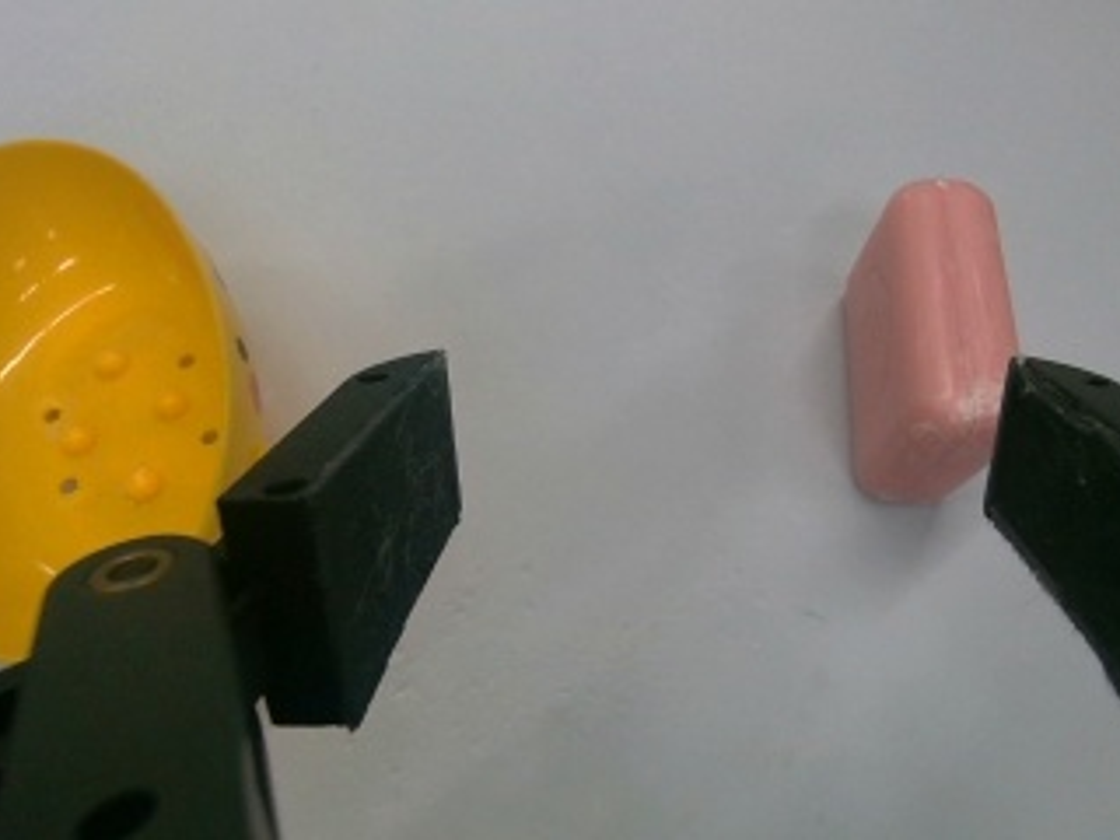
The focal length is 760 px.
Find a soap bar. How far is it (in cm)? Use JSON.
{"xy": [929, 323], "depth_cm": 18.5}
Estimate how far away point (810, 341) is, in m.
0.241
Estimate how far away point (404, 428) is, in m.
0.090
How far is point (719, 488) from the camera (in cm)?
21.6
